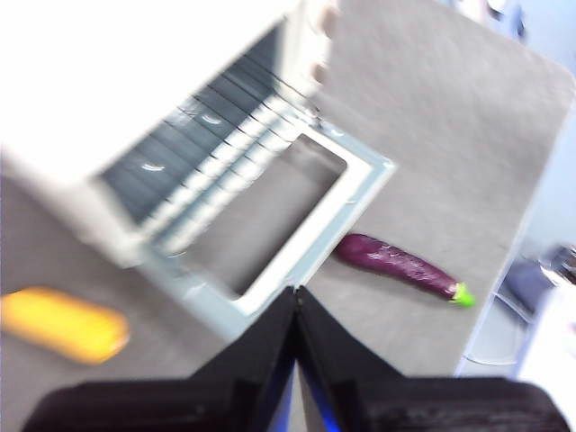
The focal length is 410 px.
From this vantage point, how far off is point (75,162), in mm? About 300 mm
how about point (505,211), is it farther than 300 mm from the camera Yes
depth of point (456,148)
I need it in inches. About 23.0 in
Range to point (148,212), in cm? About 46.7 cm
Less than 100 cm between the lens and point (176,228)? Yes
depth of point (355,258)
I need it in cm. About 47.7 cm
